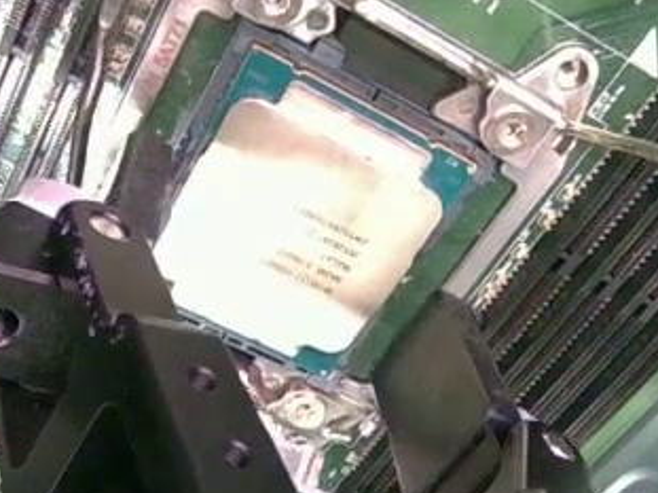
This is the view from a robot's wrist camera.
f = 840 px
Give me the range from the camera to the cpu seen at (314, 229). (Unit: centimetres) approx. 15.5 centimetres
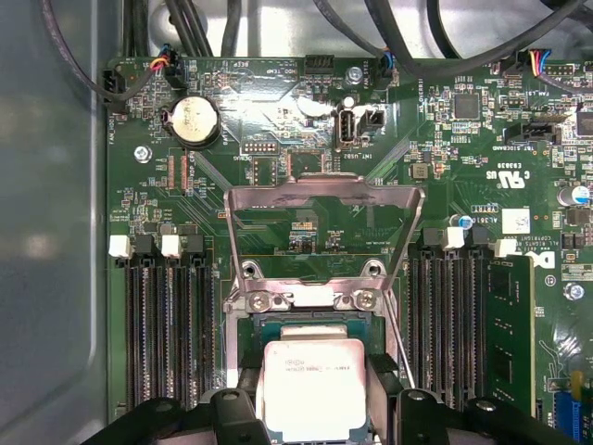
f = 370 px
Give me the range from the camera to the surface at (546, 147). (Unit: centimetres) approx. 17.0 centimetres
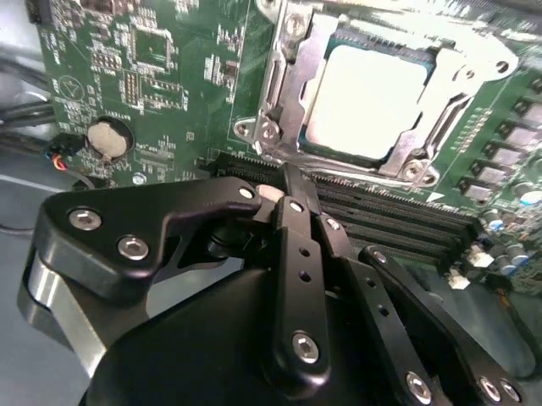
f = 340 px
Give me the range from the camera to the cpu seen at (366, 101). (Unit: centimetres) approx. 13.9 centimetres
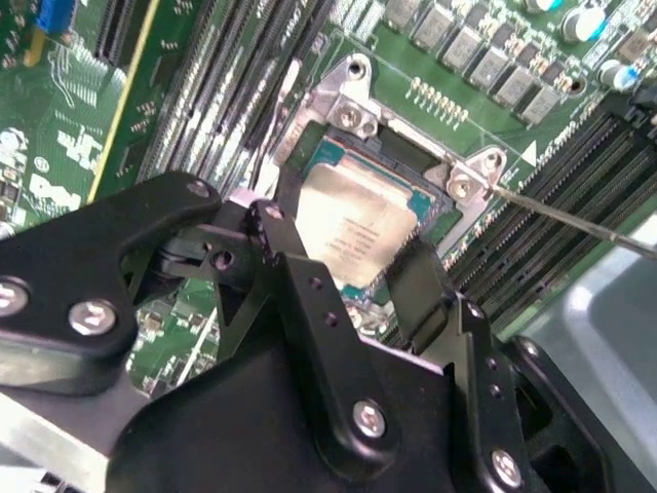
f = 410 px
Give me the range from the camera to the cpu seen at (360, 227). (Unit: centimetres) approx. 14.7 centimetres
